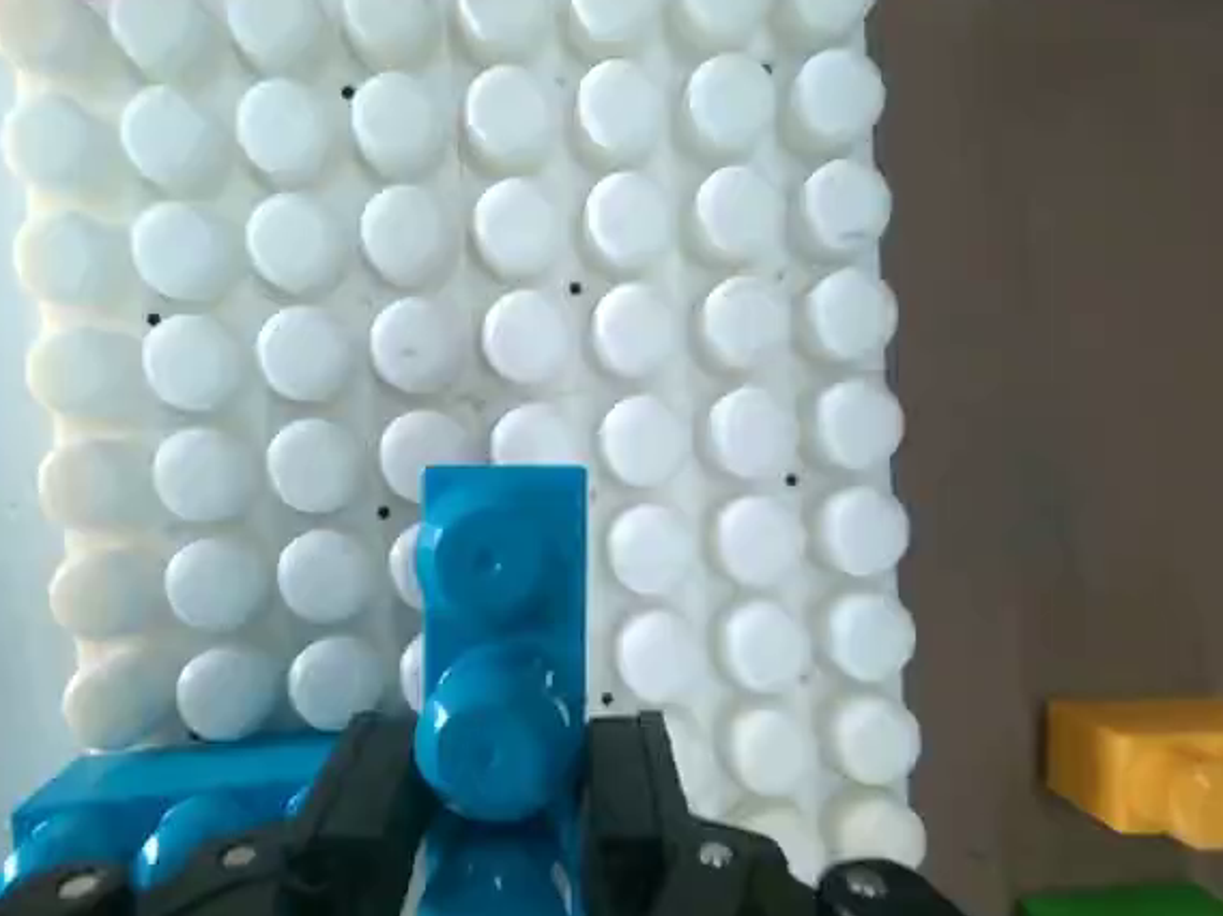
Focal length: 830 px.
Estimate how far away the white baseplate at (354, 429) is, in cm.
23.6
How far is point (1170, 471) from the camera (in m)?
0.29
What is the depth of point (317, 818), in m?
0.11
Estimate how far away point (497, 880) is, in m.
0.12
